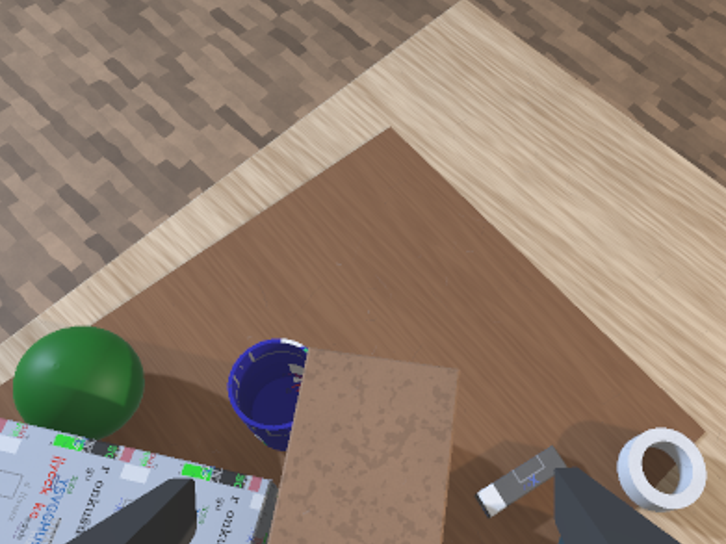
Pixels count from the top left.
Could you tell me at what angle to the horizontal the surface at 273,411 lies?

0 deg

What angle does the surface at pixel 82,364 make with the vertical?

68 deg

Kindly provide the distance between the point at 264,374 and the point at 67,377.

10.4 cm

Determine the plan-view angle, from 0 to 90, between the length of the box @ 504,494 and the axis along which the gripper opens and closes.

30 deg

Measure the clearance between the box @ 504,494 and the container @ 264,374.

10.1 cm

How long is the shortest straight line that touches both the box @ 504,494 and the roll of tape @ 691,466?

3.6 cm

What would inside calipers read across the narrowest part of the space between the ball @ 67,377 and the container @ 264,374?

5.7 cm

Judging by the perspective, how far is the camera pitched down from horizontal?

64 deg

